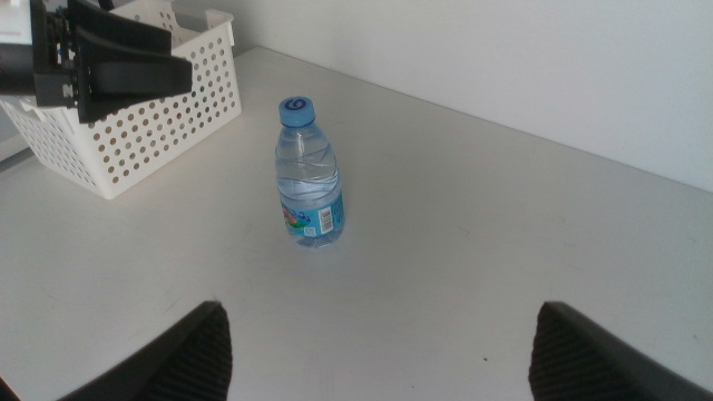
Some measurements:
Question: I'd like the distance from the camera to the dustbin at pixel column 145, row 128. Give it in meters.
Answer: 0.616

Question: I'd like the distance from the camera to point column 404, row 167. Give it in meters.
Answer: 0.641

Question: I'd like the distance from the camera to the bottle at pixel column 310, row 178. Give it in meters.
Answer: 0.476

